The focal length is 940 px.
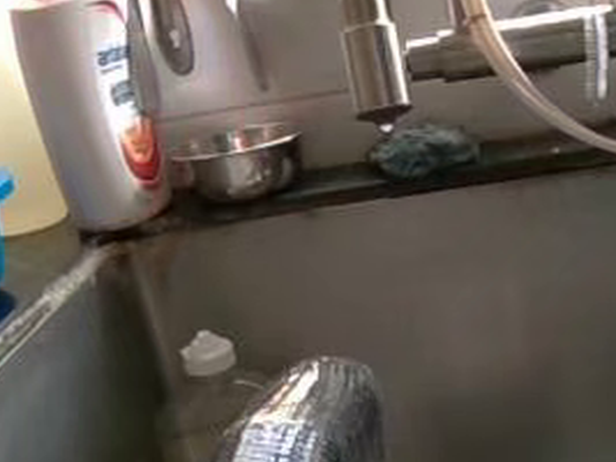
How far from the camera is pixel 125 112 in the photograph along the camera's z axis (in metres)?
0.57

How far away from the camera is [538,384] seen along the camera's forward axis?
0.58m

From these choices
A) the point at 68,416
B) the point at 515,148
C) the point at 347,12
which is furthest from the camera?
the point at 515,148

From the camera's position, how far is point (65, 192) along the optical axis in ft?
1.88

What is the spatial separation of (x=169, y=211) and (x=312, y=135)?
103 mm

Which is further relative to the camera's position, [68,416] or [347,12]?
[68,416]

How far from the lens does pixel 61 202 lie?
607 millimetres

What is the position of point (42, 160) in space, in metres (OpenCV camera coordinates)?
(-0.158, -0.041, 0.596)

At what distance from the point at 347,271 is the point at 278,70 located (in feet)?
0.44

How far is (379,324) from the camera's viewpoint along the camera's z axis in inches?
22.94

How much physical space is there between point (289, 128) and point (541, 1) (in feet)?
0.58

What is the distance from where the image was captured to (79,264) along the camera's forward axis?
529 millimetres

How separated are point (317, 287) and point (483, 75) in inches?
6.50

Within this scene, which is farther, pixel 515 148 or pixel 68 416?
pixel 515 148

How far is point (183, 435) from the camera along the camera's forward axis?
55.1 centimetres

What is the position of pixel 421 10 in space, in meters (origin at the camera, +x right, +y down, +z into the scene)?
(0.070, -0.133, 0.568)

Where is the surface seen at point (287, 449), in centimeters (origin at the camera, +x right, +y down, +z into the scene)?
(-0.2, 1.7, 7.2)

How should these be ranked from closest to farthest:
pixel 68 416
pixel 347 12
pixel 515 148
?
pixel 347 12
pixel 68 416
pixel 515 148

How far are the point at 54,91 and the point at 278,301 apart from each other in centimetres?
17.6

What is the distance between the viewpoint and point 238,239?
0.58 metres

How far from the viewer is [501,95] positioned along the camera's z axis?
1.834 feet

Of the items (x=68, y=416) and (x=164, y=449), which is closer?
(x=68, y=416)

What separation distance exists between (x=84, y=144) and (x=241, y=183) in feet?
0.30
